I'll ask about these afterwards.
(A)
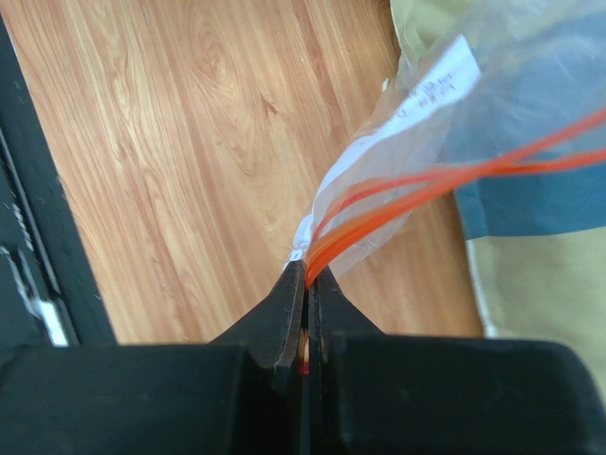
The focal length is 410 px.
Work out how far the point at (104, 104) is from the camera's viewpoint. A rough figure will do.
approx. 15 inches
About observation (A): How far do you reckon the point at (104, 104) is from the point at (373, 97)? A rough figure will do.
approx. 10 inches
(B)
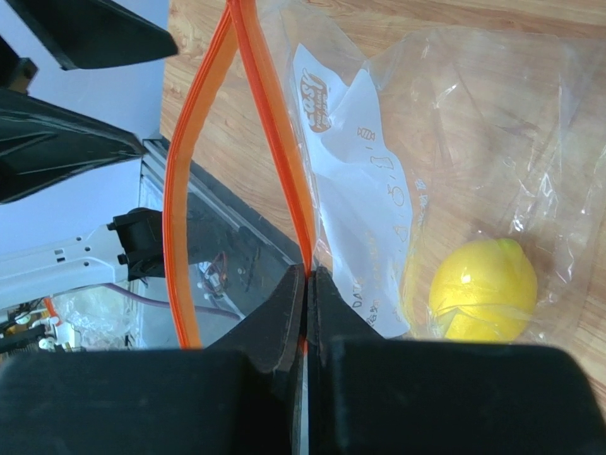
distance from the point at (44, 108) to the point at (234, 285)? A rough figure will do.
approx. 18 inches
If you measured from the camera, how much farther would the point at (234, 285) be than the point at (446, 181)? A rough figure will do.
approx. 11 inches
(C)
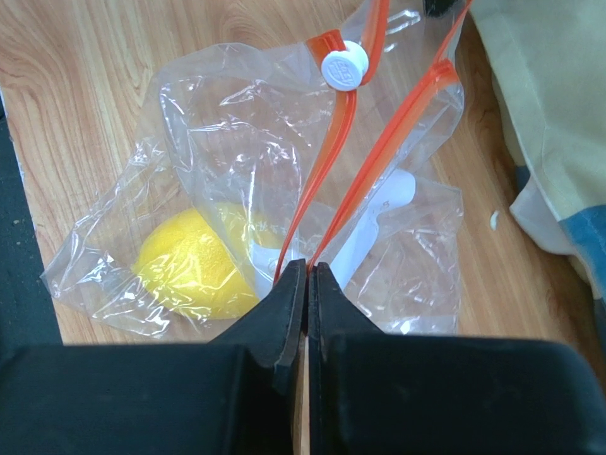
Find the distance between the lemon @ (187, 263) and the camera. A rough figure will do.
approx. 9 inches
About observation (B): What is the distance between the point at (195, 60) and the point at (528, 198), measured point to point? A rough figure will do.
approx. 20 inches
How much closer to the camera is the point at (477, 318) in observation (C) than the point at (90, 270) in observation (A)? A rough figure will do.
2 inches
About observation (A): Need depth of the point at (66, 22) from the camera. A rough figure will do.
approx. 14 inches
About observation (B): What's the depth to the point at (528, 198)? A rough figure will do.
approx. 11 inches
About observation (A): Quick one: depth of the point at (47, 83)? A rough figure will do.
approx. 14 inches
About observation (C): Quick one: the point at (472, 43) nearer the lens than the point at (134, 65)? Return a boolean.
false
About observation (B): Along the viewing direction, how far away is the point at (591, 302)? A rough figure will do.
approx. 10 inches
